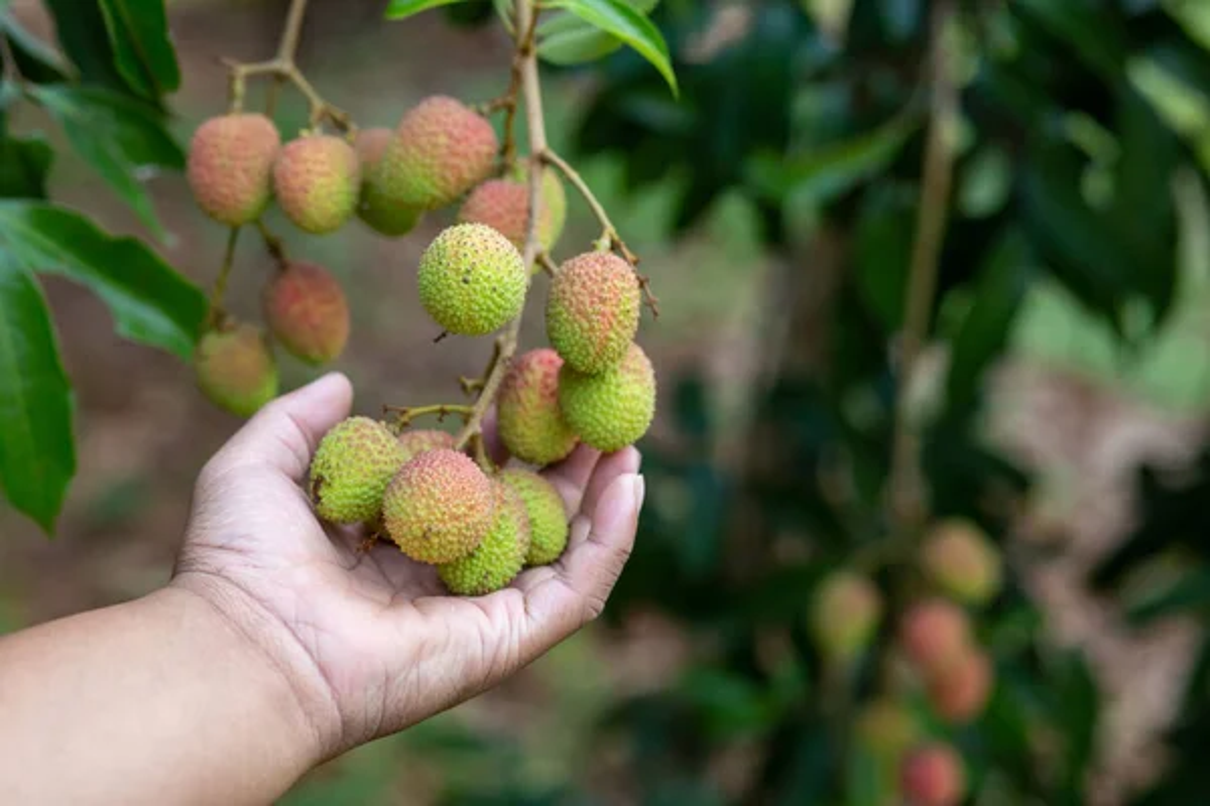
> How wide do my fingers need to spread to hold the lychee fruit located at column 593, row 311 (mm)? Use a full sentence.
The real width of the lychee fruit located at column 593, row 311 is roughly 25 millimetres.
